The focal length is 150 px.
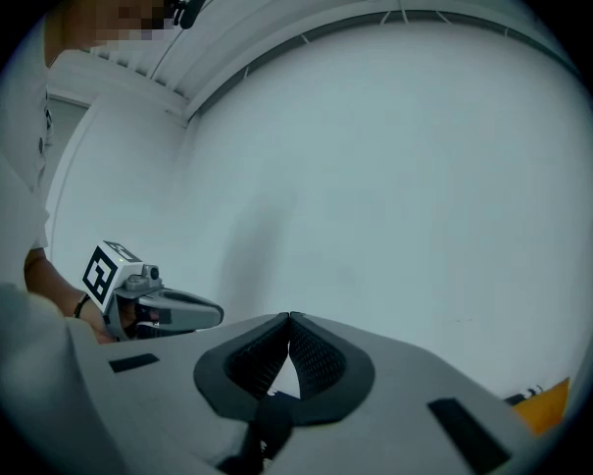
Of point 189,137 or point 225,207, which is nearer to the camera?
point 225,207

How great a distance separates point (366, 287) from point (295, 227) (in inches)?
11.89

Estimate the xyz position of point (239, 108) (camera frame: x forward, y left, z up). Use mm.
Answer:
(828, 404, 937)

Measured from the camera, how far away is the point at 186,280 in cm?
83.0

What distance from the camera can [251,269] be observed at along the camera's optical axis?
60.1 centimetres

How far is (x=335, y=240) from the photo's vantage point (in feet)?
1.49

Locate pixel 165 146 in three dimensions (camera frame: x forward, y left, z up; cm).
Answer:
(96.6, 122.1, 85.5)

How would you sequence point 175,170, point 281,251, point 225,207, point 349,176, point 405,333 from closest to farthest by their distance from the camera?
point 405,333
point 349,176
point 281,251
point 225,207
point 175,170

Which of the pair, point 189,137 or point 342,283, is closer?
point 342,283

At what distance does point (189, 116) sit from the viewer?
110.5cm

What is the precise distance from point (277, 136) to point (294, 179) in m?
0.27

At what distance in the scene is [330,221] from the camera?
46.9 cm

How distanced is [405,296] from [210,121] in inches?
69.35

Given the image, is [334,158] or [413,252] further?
[334,158]

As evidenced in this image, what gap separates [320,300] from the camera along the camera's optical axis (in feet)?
1.50

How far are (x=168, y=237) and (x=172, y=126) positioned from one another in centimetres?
115.1

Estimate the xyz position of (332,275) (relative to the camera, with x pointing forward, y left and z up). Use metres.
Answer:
(0.446, -0.113, -0.117)

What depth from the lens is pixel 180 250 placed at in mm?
897

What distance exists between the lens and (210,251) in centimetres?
73.9

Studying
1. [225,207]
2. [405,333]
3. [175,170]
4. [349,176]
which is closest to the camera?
[405,333]

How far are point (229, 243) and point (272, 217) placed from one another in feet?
0.90

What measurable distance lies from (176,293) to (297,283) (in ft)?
1.24

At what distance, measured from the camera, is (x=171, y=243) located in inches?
38.79
